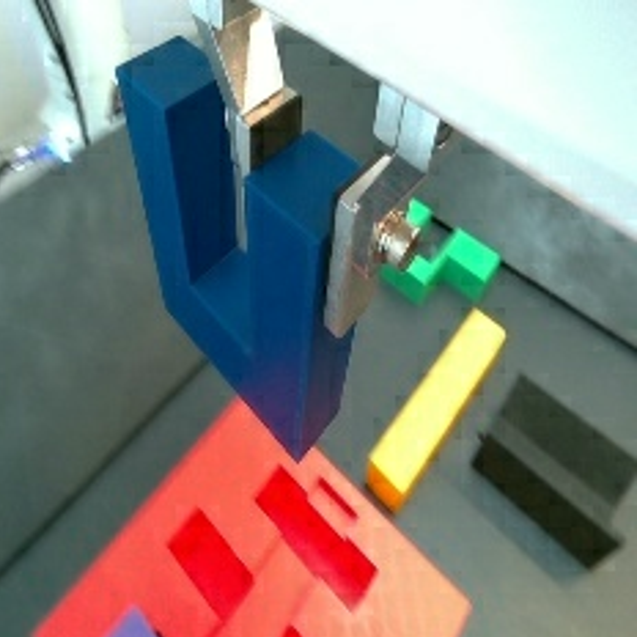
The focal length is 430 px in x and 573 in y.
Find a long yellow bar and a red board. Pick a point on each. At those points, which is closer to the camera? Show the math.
Long yellow bar: at (440, 399), depth ~ 42.9 cm
Red board: at (267, 575), depth ~ 34.0 cm
Depths: 34.0 < 42.9
Closer to the camera: red board
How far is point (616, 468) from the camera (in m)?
0.40
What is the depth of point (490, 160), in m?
0.57
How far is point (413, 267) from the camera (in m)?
0.53
